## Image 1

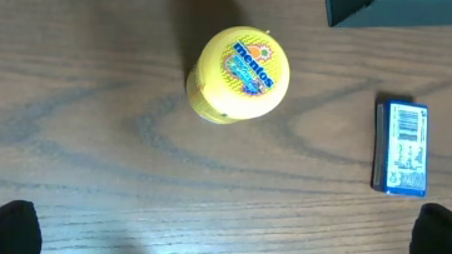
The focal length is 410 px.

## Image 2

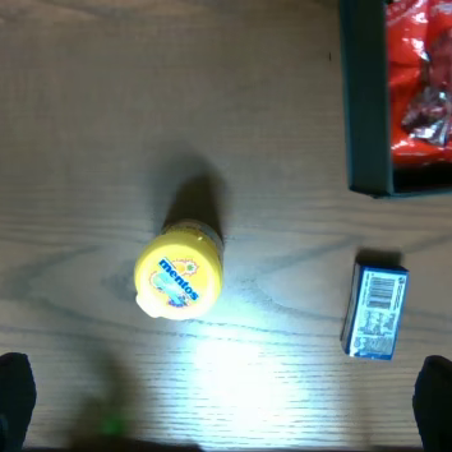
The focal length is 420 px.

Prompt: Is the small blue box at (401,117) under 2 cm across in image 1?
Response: no

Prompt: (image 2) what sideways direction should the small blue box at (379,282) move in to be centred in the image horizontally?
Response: left

